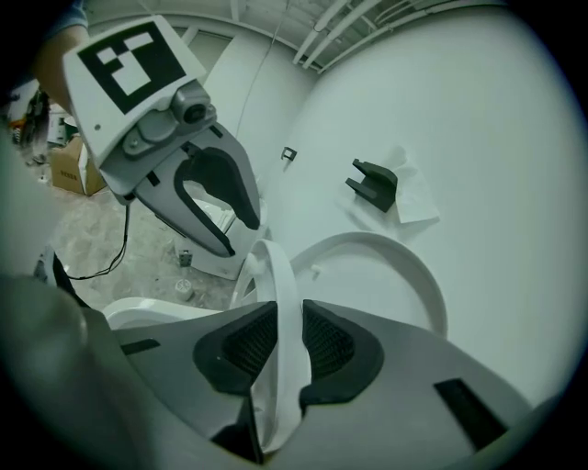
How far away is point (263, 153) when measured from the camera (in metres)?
2.04

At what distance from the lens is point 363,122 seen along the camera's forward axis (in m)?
0.53

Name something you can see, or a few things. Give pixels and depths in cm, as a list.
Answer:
- black bracket [372, 184]: 42.7 cm

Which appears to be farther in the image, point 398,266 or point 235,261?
point 235,261

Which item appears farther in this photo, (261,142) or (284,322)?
(261,142)

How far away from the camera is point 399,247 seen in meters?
0.18

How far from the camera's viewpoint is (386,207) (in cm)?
37.1

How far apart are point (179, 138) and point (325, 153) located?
861mm

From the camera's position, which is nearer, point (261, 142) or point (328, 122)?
point (328, 122)

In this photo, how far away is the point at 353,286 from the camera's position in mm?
237

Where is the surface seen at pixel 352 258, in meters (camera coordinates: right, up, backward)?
(0.120, -0.050, -0.262)

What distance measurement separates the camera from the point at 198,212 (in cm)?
10.1

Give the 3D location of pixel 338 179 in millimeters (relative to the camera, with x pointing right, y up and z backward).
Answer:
(220, 254, -612)

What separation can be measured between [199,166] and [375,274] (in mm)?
292

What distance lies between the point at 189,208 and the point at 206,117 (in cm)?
8.1

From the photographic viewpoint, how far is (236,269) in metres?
1.02

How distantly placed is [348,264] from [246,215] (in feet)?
0.71

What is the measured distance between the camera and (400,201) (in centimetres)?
31.2
